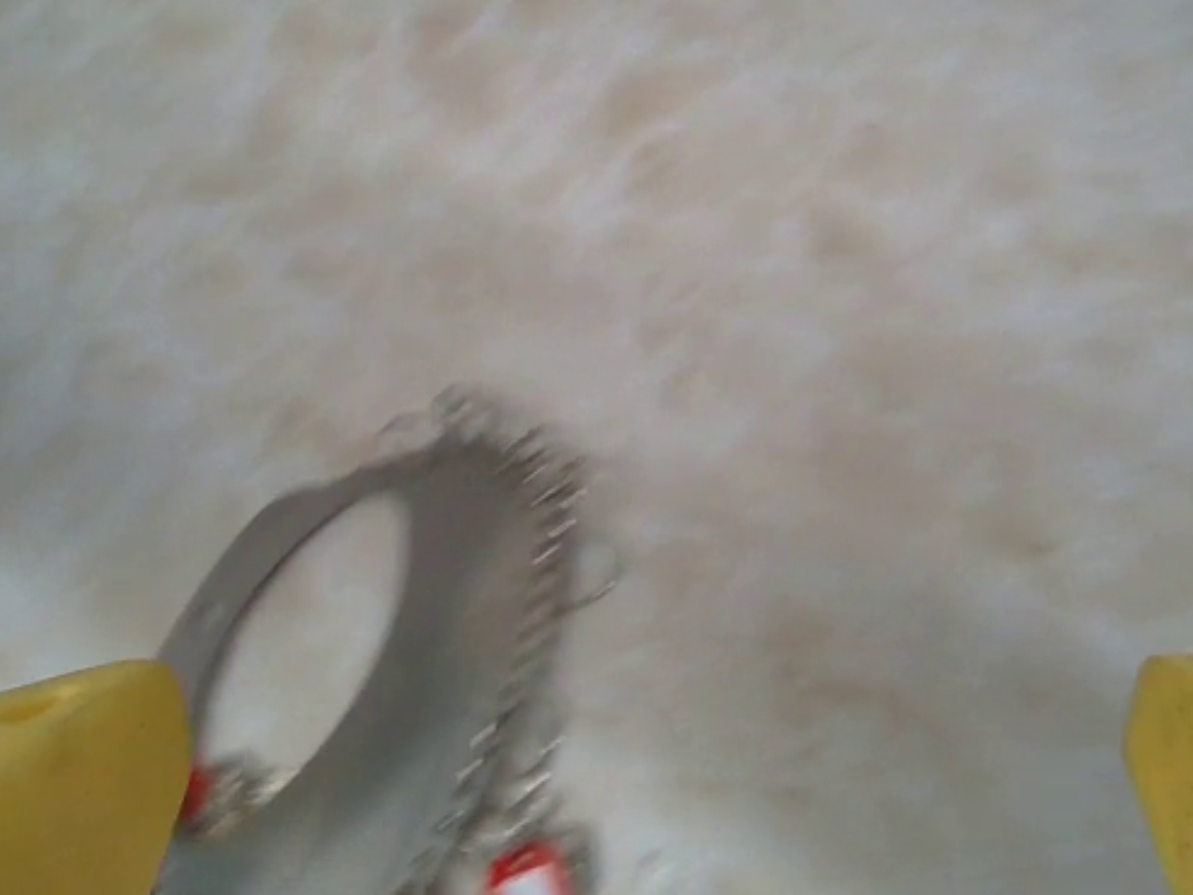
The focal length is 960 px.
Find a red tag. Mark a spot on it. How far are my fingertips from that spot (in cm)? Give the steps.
Where the fingertips would meet: at (659, 706), depth ≈ 9.3 cm
Red tag: at (521, 867), depth ≈ 26.0 cm
Forward = object depth - fingertip depth = 26.0 - 9.3 = 16.7 cm
Right of the fingertips ≈ -3.7 cm
Down from the fingertips ≈ 10.8 cm
Distance = sqrt(forward^2 + right^2 + down^2) = sqrt(16.7^2 + (-3.7)^2 + 10.8^2) = 20.2 cm
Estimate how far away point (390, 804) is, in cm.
27.3
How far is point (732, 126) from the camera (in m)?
0.440
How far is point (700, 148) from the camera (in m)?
0.432
